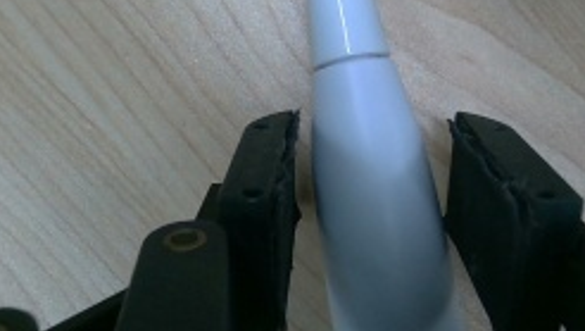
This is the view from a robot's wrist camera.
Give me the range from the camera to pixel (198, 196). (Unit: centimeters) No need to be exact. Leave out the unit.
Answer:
12
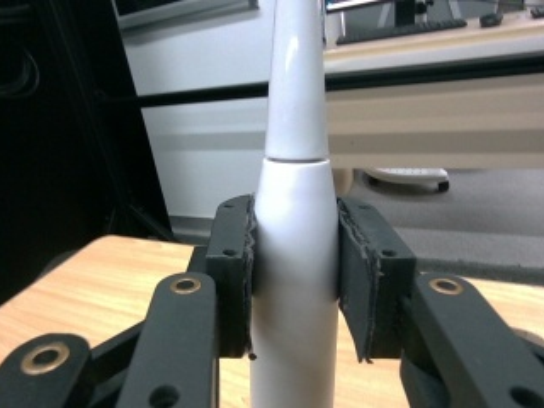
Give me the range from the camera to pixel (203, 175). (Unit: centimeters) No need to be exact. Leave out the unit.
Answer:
163
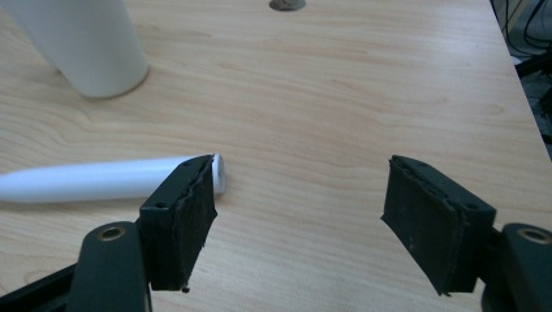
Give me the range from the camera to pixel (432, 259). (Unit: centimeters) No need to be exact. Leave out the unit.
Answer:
8
